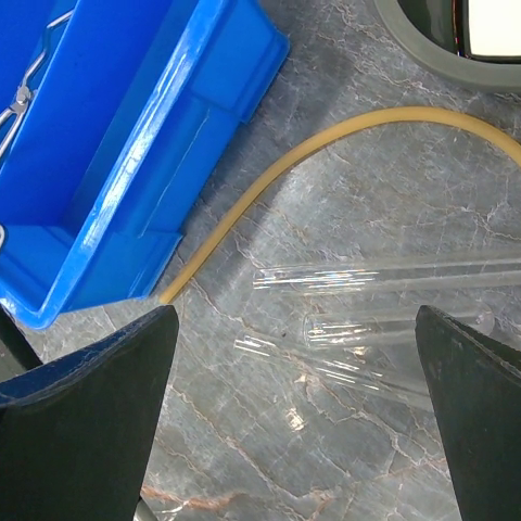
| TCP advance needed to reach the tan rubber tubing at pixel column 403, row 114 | 13 centimeters. |
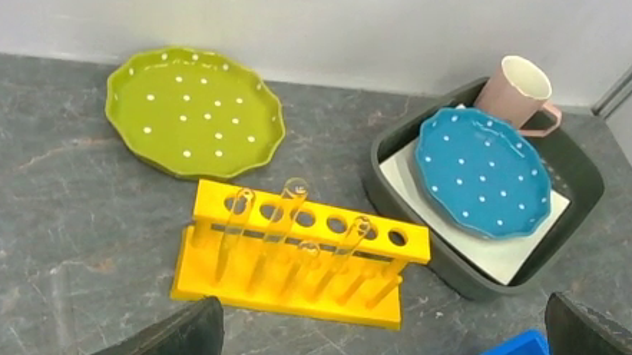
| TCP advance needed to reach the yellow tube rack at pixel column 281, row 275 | 25 centimeters. |
